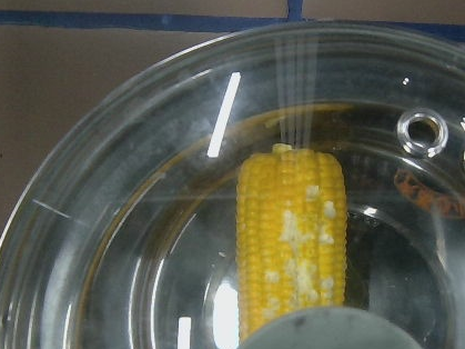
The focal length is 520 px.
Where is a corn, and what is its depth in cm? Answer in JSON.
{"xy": [292, 211], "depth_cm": 22.3}
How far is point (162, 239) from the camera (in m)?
0.253
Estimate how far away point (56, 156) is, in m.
0.174
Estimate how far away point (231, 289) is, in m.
0.281
